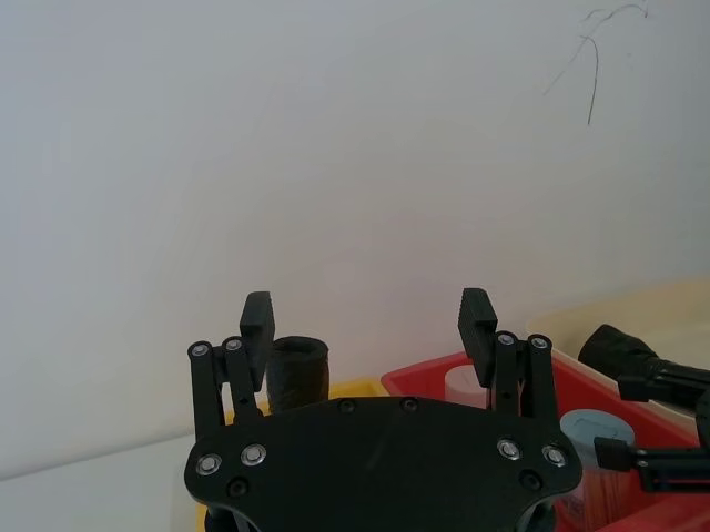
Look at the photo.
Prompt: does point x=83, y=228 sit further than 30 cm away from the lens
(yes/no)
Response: yes

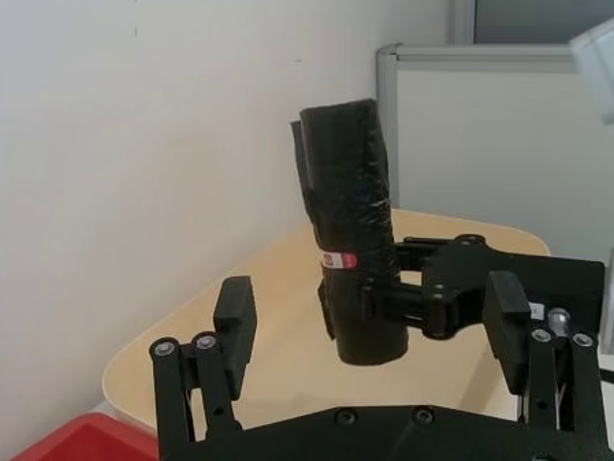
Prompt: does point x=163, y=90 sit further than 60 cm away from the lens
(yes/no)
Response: no

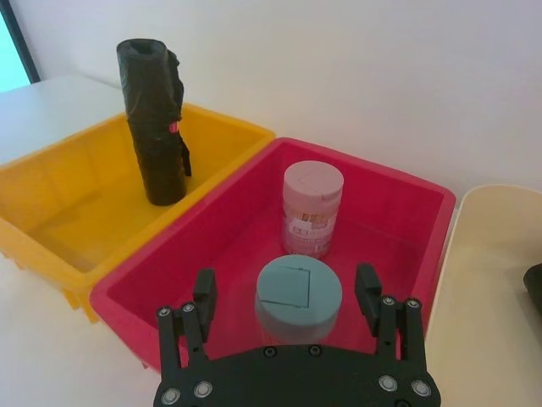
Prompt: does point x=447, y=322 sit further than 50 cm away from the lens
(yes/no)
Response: no

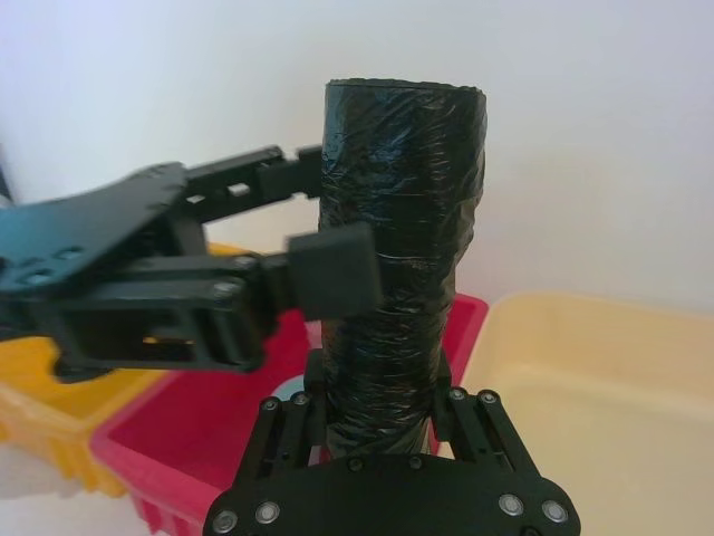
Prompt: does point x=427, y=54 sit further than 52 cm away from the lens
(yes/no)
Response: no

